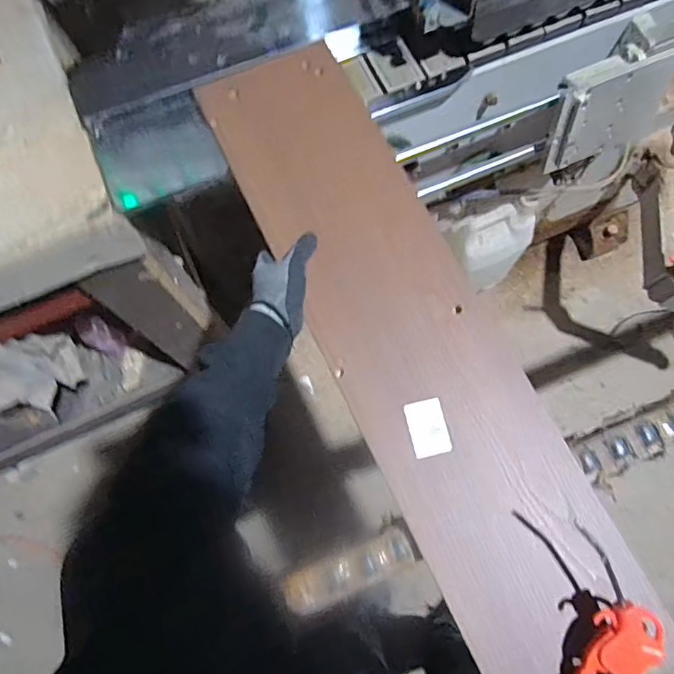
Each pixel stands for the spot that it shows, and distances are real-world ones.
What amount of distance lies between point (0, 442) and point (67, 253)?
0.815 meters

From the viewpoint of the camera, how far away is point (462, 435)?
1.792 feet

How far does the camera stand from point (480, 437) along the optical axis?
1.787 feet

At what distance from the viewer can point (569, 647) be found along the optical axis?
0.474m

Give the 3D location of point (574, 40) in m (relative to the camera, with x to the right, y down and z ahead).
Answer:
(0.370, -0.456, 0.784)

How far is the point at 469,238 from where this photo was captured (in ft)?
3.391

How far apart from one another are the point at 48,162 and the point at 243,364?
1.472 ft

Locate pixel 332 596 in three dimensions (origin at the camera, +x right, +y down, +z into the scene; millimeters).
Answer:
(-4, 285, 528)

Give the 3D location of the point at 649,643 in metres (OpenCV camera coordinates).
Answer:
(0.293, 0.287, 0.433)

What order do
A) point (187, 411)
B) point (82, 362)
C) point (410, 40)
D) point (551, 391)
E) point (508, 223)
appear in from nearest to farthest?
point (187, 411), point (410, 40), point (508, 223), point (82, 362), point (551, 391)

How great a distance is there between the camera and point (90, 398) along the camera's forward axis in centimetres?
126.0

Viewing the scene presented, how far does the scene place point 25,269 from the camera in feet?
2.272

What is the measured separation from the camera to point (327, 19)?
739mm

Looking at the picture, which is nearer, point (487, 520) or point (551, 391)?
point (487, 520)

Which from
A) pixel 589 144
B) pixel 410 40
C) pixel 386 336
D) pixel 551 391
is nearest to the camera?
pixel 386 336

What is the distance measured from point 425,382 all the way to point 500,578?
0.224m

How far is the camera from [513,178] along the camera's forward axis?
1088mm

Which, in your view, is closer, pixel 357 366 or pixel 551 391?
pixel 357 366

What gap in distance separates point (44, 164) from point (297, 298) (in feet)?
1.392

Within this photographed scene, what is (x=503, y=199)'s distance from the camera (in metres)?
1.066

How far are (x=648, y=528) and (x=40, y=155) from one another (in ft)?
5.492

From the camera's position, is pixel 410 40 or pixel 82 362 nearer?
pixel 410 40

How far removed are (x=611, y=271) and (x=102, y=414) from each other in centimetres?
158.6
